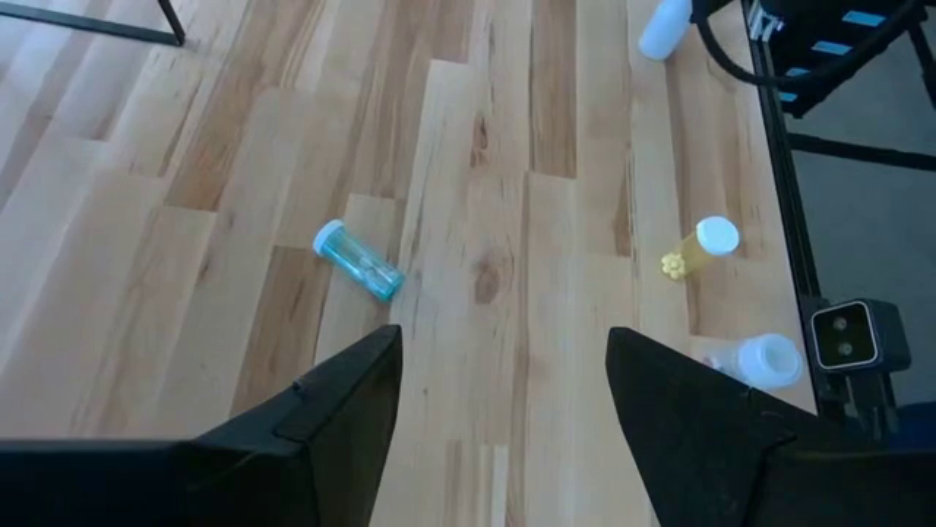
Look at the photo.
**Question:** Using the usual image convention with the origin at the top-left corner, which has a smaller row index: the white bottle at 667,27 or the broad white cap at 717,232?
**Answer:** the white bottle

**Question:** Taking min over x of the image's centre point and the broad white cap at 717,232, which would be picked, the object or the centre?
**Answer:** the centre

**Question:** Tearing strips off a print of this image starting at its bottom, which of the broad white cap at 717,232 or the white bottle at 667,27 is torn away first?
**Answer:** the broad white cap

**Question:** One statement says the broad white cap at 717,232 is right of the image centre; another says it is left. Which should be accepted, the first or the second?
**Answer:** the first

